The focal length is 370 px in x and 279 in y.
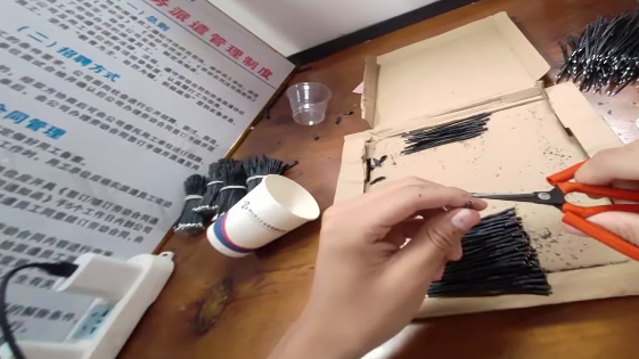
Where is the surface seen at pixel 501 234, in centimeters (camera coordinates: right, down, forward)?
(12.9, 5.4, 26.0)

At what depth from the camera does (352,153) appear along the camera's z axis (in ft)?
1.343

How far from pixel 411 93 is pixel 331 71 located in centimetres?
24.9

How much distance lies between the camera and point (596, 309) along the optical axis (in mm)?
215

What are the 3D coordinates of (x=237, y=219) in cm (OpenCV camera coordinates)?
(-7.0, 4.4, 38.5)

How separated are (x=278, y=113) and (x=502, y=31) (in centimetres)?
38.8

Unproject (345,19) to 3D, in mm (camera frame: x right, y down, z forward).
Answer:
(39, -387, 621)

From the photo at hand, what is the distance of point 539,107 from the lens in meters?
0.315

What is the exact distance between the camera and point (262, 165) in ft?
1.567

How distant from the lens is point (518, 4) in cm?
51.4

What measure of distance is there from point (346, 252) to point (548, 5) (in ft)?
2.157

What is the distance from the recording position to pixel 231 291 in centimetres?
40.9

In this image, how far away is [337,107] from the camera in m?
0.524

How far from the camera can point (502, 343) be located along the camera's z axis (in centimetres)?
24.2

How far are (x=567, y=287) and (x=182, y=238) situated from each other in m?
0.432

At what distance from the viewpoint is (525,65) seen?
0.353 metres
